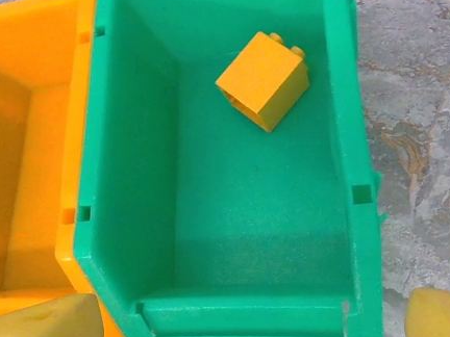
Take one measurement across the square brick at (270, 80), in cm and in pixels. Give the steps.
Physical size ≈ 4.3 cm
Edge pixels: (239, 54), (296, 102)
Size in pixels = √((296 - 239)² + (102 - 54)²) = 75 px
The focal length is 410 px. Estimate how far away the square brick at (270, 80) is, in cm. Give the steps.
Depth = focal length · physical size / size in pixels = 410 · 4.3 / 75 = 23.5 cm
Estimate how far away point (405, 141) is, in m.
0.220
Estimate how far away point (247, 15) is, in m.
0.226
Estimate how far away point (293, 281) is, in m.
0.214
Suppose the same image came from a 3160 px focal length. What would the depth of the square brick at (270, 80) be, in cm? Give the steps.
Depth = focal length · physical size / size in pixels = 3160 · 4.3 / 75 = 181.2 cm
